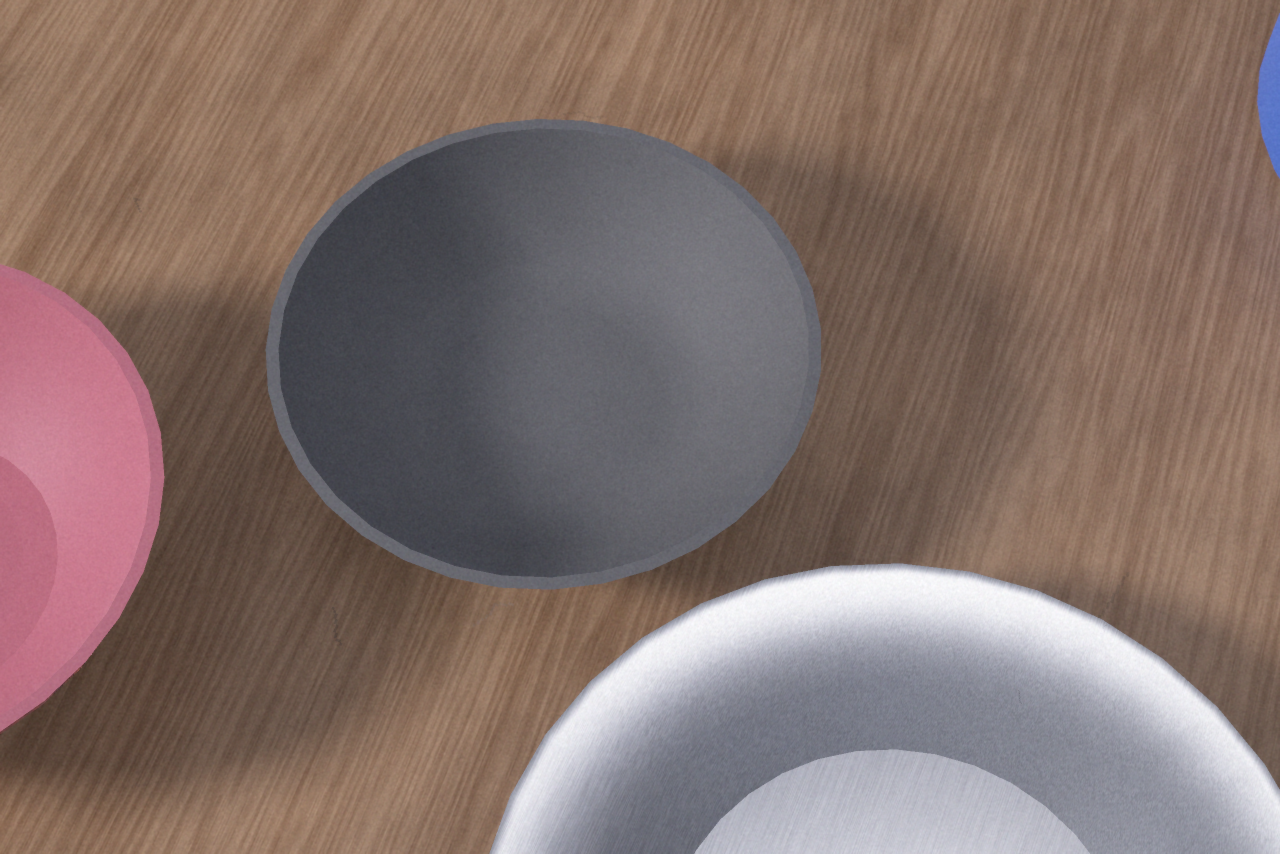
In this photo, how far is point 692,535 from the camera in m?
0.492

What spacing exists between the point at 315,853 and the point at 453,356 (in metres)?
0.130

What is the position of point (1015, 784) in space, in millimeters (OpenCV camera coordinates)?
(84, 80, 492)

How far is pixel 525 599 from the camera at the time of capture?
1.701 feet

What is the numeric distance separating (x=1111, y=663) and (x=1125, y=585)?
0.113 ft

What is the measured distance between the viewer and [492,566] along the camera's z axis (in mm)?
500

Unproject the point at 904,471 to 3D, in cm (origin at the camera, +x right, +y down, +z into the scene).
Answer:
(6.5, 1.1, 53.6)

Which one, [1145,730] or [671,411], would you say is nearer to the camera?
[1145,730]

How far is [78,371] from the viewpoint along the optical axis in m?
0.518

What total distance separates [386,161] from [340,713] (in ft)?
0.516

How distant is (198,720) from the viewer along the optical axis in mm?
503

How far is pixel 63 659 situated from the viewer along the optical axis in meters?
0.486

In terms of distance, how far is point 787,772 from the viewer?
19.40 inches

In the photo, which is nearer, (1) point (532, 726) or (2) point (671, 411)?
(1) point (532, 726)

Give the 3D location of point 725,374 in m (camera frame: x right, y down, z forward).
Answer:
(0.021, -0.013, 0.539)

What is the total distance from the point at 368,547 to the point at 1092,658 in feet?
0.561

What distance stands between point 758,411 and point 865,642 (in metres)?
0.063

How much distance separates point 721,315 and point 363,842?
0.510 feet

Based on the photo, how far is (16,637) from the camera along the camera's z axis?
0.508 m

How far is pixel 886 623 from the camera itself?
49.9cm

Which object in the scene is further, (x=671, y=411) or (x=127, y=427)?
(x=671, y=411)
